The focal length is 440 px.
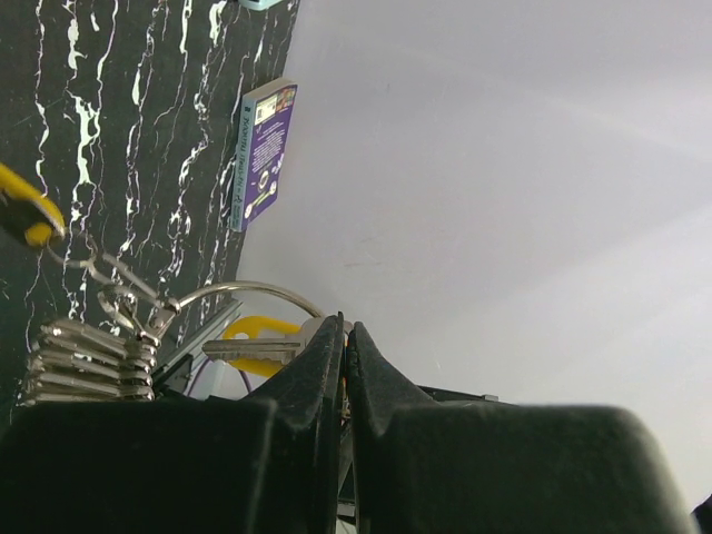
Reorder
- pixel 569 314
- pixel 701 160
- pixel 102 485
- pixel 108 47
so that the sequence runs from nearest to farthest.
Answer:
pixel 102 485 → pixel 108 47 → pixel 701 160 → pixel 569 314

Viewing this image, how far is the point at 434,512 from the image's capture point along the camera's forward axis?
0.03 metres

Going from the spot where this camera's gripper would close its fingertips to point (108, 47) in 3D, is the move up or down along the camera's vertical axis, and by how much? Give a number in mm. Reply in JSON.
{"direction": "up", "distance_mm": 173}

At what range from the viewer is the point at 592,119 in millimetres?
642

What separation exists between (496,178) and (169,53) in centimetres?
50.6

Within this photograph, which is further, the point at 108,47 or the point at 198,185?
the point at 198,185

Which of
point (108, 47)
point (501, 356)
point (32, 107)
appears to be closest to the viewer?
point (32, 107)

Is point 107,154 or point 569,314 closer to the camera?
point 107,154

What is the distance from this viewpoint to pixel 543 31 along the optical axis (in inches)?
24.42

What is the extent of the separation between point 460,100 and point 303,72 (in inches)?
9.71

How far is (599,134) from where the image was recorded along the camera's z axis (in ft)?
2.12

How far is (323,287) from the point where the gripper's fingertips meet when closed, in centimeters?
65.1

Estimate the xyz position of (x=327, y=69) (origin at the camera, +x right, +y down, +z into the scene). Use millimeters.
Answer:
(-32, -311, 674)

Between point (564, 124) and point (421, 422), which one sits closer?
point (421, 422)

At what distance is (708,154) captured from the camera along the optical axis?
623 mm

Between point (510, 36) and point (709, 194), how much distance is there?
0.38 meters

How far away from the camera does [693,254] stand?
666mm

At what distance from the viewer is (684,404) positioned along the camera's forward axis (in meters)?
0.75

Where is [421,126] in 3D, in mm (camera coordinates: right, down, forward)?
(114, -226, 683)

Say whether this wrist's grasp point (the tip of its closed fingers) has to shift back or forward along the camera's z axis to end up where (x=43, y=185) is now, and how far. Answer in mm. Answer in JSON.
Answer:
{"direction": "forward", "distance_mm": 134}

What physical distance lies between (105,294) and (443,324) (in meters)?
0.56

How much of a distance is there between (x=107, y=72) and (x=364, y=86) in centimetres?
44.4

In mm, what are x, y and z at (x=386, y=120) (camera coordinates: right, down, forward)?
(61, -236, 688)

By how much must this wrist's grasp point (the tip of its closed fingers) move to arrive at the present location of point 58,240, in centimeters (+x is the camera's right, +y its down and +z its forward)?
(-20.9, -4.0, 16.5)

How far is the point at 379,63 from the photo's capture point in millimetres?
663

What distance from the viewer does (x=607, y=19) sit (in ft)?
1.98
